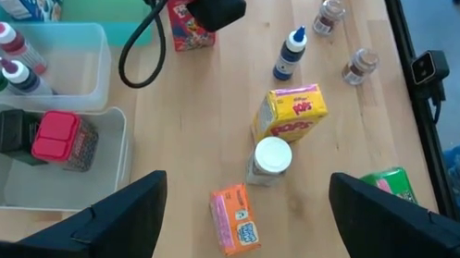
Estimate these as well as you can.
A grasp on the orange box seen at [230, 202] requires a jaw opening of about 4.2 cm.
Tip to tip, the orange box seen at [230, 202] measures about 6.7 cm.
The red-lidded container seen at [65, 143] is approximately 8.4 cm in width.
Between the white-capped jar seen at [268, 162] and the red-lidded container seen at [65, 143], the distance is 25.8 cm.
